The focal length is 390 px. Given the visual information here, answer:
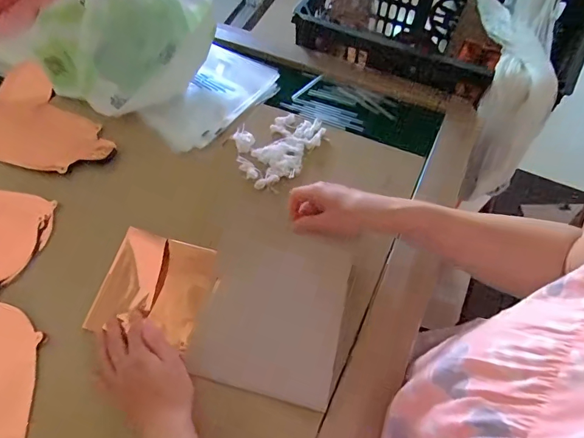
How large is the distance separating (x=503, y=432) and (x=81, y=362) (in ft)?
1.313

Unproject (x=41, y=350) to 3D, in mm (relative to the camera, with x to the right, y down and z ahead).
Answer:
(-286, 150, 431)

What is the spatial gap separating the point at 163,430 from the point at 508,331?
0.995 feet

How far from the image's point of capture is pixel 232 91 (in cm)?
63.9

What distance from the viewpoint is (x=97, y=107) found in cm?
59.0

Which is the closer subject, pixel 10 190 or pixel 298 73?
pixel 10 190

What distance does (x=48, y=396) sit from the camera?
1.328ft

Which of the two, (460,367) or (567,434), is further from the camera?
(460,367)

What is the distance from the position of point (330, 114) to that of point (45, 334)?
1.625 feet

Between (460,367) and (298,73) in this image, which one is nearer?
(460,367)

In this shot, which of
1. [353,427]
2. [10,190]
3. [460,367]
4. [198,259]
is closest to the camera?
[460,367]

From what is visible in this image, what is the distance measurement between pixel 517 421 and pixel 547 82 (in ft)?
1.665

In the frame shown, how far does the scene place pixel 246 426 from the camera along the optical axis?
1.361 ft

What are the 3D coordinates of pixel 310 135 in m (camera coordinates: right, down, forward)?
(0.026, -0.125, 0.593)

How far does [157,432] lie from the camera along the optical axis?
0.353 metres

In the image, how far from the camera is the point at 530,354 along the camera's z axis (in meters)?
0.275

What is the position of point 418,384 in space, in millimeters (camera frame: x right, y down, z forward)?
(112, 148, 362)

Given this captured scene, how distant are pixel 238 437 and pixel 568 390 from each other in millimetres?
302

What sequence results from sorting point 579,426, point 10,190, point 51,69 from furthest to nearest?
point 51,69 > point 10,190 > point 579,426

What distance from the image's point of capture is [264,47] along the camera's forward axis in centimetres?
70.1

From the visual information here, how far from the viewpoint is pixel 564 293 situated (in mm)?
305

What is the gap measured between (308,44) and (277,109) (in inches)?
6.79

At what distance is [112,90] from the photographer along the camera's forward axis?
0.600 metres
